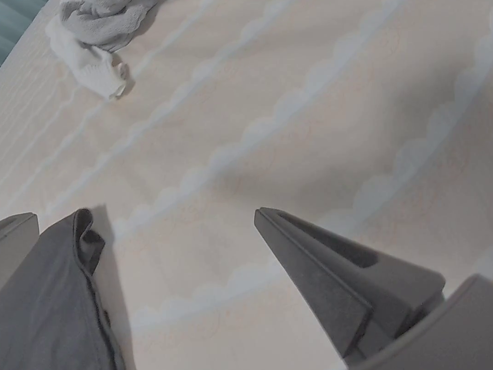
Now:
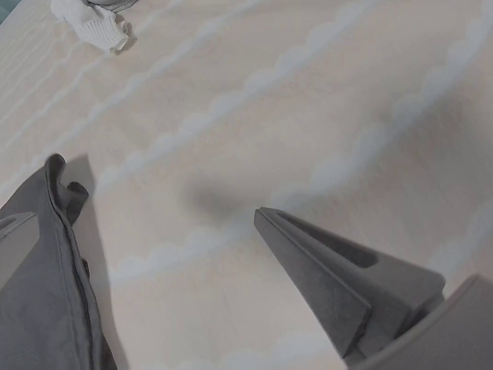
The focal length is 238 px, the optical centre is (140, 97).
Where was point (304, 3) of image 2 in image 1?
[300, 38]
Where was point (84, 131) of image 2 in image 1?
[92, 181]
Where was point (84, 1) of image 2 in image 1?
[80, 43]
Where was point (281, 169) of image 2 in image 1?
hidden
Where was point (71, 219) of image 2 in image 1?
[91, 270]
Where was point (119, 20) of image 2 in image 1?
[115, 62]
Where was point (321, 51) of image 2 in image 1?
[320, 95]
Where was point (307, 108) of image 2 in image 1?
[307, 160]
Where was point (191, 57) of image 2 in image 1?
[189, 104]
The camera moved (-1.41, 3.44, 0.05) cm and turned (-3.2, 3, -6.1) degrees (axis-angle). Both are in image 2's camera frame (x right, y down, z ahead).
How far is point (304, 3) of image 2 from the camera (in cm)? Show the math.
Match in image 1: (300, 38)
Lens distortion: too large to triangulate
Estimated depth ≈ 15.8 cm
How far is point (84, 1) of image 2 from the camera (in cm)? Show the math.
Match in image 1: (80, 43)
Lens distortion: too large to triangulate
Estimated depth ≈ 33.7 cm
